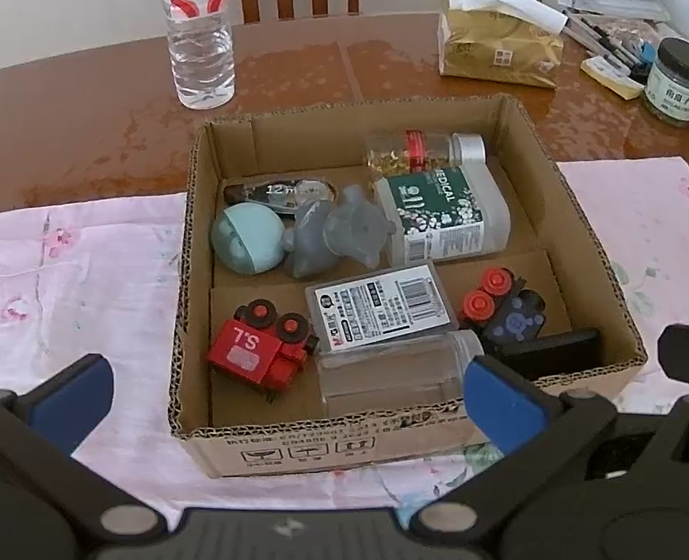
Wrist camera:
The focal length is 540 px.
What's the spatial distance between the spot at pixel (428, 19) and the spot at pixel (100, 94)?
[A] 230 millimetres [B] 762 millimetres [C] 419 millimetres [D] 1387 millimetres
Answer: C
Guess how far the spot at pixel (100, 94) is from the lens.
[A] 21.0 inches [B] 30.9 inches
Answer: A
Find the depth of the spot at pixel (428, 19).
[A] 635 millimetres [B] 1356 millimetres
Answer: A
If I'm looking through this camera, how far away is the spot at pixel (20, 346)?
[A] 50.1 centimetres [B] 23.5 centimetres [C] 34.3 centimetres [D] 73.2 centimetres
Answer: C
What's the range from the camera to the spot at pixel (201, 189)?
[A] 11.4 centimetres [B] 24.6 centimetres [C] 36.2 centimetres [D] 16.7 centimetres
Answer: C
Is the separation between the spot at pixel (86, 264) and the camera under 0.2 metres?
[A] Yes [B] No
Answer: B
